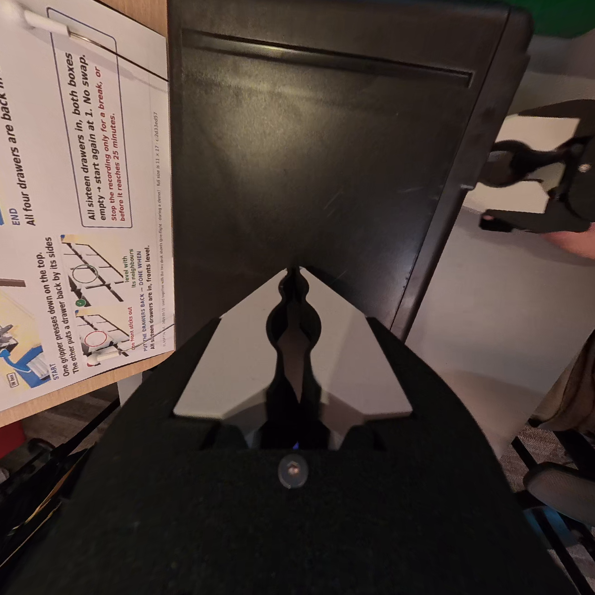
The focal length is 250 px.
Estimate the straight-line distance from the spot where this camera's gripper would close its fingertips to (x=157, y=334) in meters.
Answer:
0.203

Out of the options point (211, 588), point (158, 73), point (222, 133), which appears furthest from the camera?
point (158, 73)

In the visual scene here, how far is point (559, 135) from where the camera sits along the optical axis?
19.7cm

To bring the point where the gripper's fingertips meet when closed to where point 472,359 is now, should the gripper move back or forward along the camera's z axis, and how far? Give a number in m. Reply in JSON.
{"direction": "forward", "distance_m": 0.235}

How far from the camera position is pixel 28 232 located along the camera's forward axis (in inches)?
6.83

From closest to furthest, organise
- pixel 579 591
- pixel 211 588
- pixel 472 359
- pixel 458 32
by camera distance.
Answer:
1. pixel 211 588
2. pixel 458 32
3. pixel 472 359
4. pixel 579 591

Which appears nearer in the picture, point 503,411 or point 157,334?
point 157,334

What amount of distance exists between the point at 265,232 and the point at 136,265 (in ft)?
0.512

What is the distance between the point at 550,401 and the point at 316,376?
1.928 ft

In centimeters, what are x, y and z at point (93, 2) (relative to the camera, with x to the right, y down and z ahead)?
(-12.9, -18.5, 15.7)

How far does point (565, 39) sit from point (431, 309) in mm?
306

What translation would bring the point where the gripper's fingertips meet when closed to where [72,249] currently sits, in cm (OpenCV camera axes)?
(-17.5, -2.3, 4.2)

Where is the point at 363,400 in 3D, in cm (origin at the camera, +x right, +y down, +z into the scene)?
(1.8, 2.8, 6.7)

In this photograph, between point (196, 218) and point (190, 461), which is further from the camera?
point (196, 218)

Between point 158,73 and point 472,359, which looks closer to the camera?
point 158,73

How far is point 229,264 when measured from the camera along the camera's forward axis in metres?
0.157

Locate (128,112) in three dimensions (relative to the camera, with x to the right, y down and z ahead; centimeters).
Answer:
(-12.7, -14.0, 18.8)

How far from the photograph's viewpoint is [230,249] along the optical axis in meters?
0.154

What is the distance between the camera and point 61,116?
0.165 metres

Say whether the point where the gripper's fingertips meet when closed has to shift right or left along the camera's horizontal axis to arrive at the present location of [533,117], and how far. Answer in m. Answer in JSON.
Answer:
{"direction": "right", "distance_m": 0.190}

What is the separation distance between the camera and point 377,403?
0.219 feet

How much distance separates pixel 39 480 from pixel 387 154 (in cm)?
151.8

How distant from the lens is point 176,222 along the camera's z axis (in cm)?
15.4

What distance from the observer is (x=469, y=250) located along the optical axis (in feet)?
1.083

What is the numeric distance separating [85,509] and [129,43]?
0.864ft

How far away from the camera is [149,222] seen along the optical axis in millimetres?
225

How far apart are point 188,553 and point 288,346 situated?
5.26 inches
